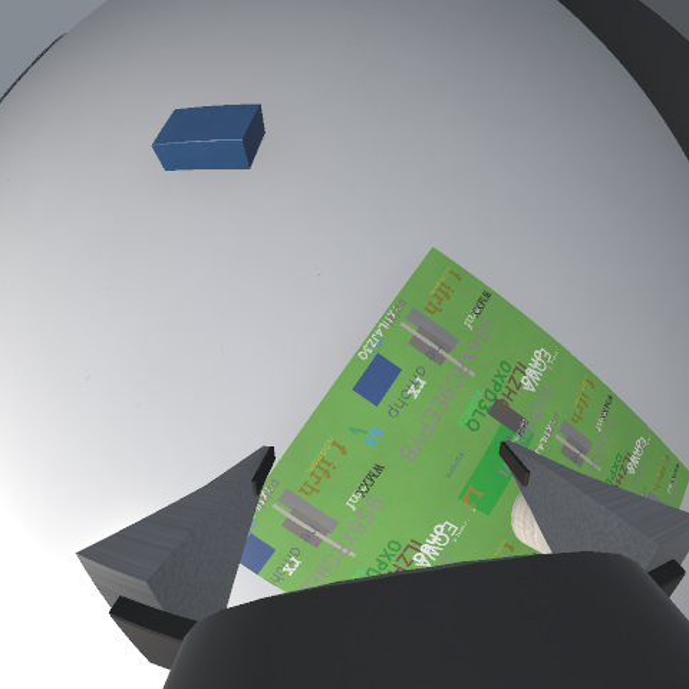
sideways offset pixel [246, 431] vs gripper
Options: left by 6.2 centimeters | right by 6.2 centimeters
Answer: left by 6.2 centimeters
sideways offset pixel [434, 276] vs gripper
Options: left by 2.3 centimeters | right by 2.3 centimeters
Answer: right by 2.3 centimeters
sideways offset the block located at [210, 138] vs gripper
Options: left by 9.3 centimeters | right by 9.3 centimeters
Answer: left by 9.3 centimeters
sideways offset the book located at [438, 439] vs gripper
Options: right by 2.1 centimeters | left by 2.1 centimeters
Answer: right by 2.1 centimeters
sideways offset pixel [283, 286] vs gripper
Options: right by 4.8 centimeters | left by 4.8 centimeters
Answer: left by 4.8 centimeters
